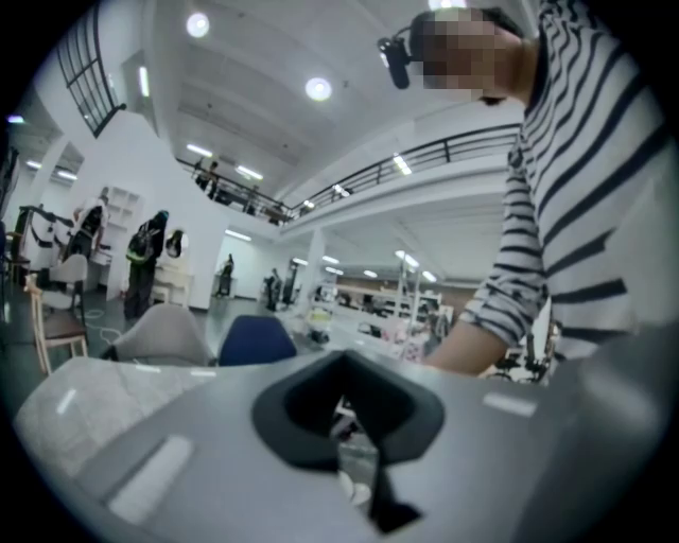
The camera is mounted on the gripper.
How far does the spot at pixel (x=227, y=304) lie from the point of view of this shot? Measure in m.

approximately 3.839 m

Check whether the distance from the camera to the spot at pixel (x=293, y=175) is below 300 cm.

no

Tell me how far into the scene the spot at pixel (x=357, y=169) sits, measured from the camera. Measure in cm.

approximately 557.7 cm

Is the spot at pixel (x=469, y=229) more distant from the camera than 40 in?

yes

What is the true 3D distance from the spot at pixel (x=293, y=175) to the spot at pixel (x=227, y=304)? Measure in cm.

approximately 552.3 cm

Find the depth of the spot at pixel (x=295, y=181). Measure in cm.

approximately 568.0 cm

